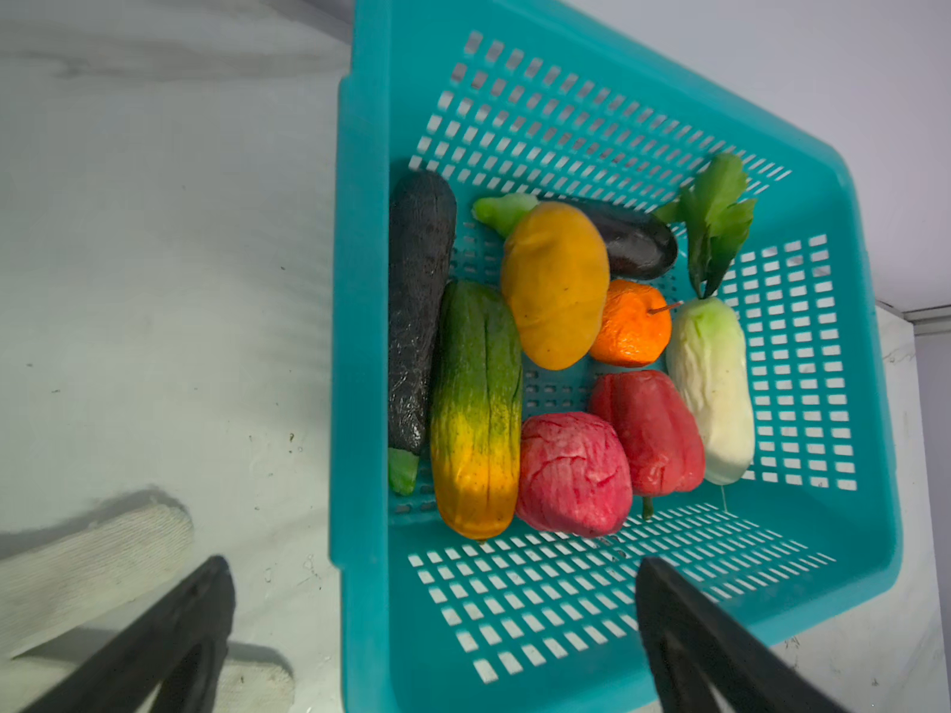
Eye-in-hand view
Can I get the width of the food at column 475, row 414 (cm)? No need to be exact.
The food at column 475, row 414 is approximately 5 centimeters in width.
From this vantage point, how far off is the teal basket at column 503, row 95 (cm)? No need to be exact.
From the viewpoint of this photo, the teal basket at column 503, row 95 is 20 centimeters away.
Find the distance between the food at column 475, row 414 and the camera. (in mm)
In camera coordinates, the food at column 475, row 414 has a depth of 199 millimeters.
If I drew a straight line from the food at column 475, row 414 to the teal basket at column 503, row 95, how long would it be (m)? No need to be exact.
Between the food at column 475, row 414 and the teal basket at column 503, row 95, the distance is 0.15 meters.
